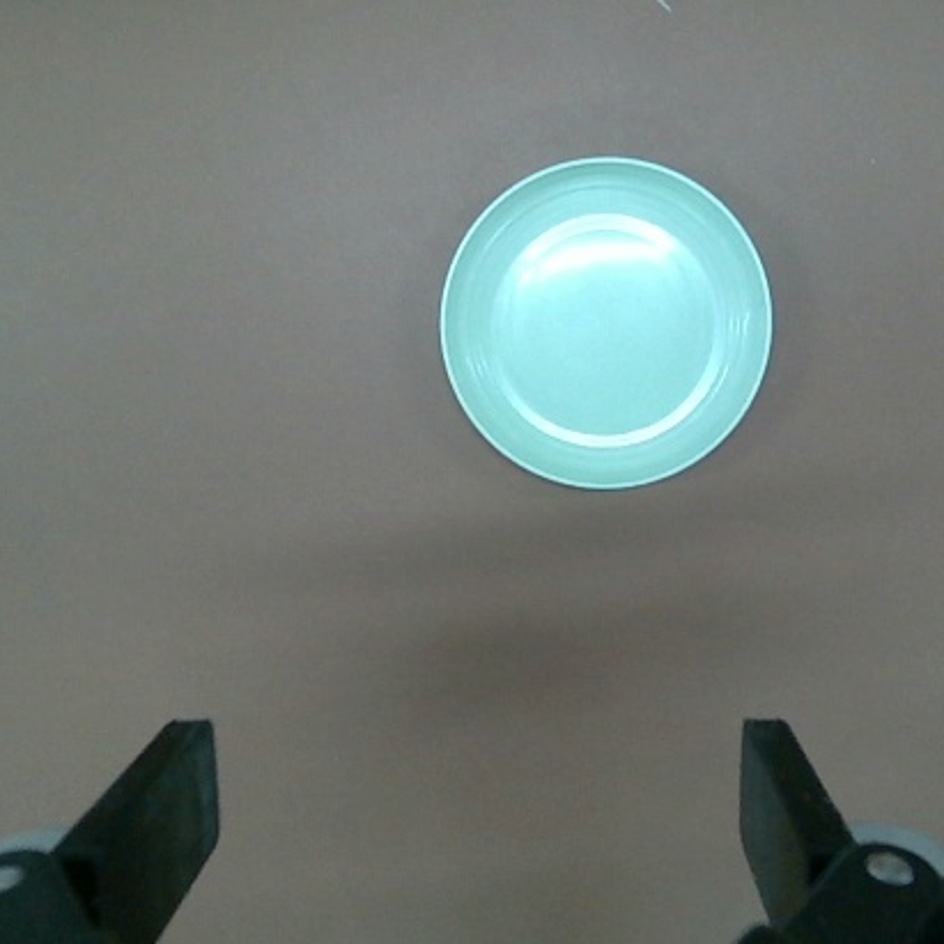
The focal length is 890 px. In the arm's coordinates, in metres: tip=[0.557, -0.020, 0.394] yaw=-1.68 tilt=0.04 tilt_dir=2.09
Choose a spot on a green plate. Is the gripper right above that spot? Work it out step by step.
Green plate: at (605, 322)
Where the gripper would land: (541, 434)
Offset right in the picture ≈ 0.041 m
Offset up in the picture ≈ 0.067 m
Picture right, in the arm's axes = (cos(yaw), sin(yaw)) = (cos(-1.68), sin(-1.68)) = (-0.109, -0.994)
Picture up, in the arm's axes = (-sin(yaw), cos(yaw)) = (0.994, -0.109)
Move = offset right * picture right + offset up * picture up = 0.041 * (-0.109, -0.994) + 0.067 * (0.994, -0.109) = (0.062, -0.048) m
Goal = tip + move = (0.557, -0.020) + (0.062, -0.048) = (0.619, -0.068) m
Distance to move = sqrt(0.062^2 + (-0.048)^2) = 0.078 m
Lined up (within 0.02 m)? 0.078 >= 0.02, so no
